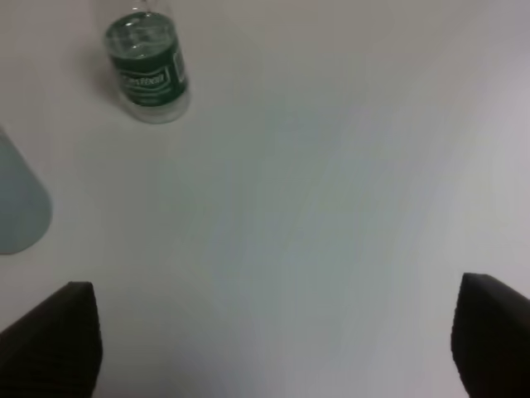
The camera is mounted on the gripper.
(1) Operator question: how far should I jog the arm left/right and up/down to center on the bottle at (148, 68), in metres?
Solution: 0.090m left; 0.023m up
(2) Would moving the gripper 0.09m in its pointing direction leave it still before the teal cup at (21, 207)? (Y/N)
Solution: Y
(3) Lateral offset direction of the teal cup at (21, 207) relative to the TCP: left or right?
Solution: left
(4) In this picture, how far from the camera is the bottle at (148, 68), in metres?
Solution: 0.377m
